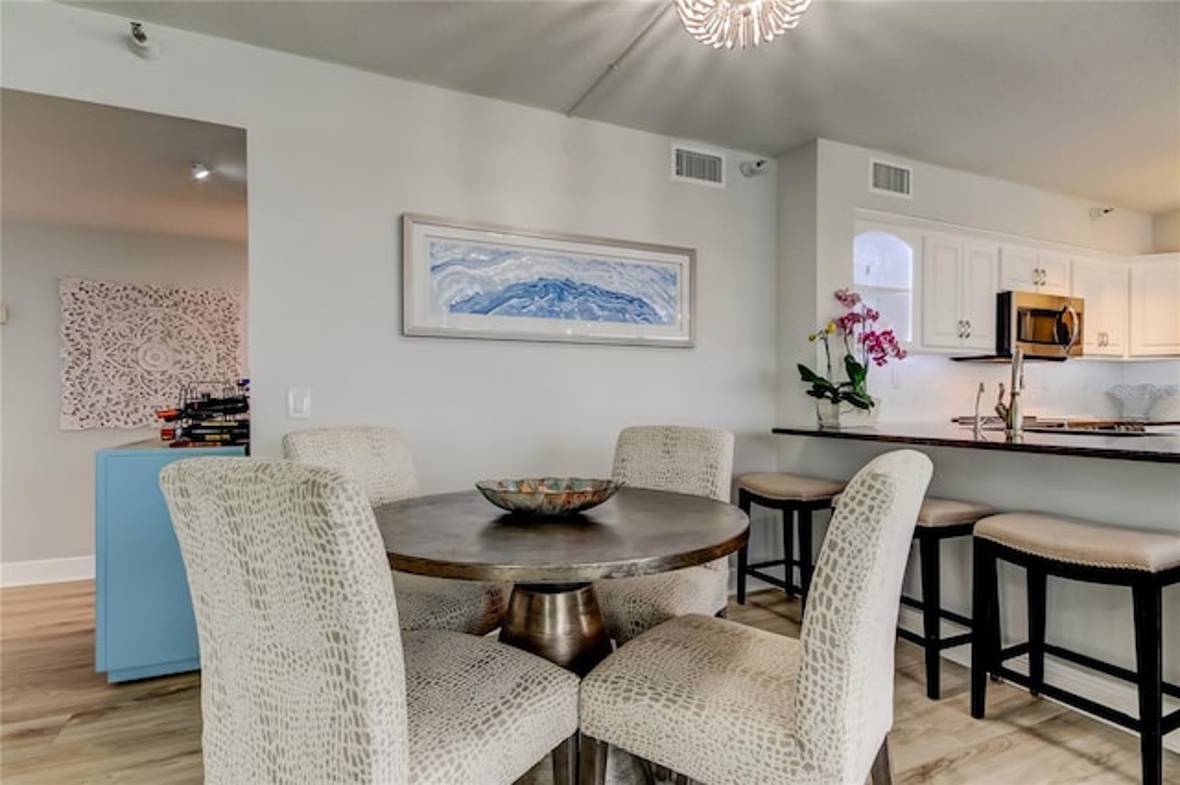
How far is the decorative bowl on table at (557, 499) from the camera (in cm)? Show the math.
Edge pixels: (475, 487), (621, 487)
Real size ≈ 36.6 cm
Apparent size = 621 − 475 = 146 px
Focal length ≈ 630 px
Distance = focal length × real size ÷ apparent size = 630 × 36.6 ÷ 146 = 157.9 cm
